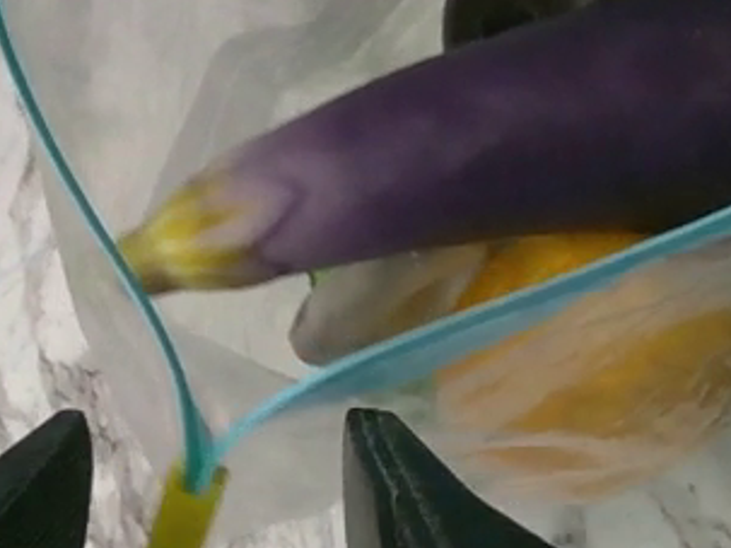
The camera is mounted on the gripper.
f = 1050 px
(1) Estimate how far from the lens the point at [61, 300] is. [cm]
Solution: roughly 52.8 cm
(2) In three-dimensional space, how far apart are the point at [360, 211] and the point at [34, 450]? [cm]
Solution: roughly 9.5 cm
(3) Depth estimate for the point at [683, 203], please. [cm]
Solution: roughly 20.6 cm
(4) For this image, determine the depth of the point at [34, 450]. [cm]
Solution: roughly 12.2 cm
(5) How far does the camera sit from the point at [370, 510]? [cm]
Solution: roughly 12.9 cm
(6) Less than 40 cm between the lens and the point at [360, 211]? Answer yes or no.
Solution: yes
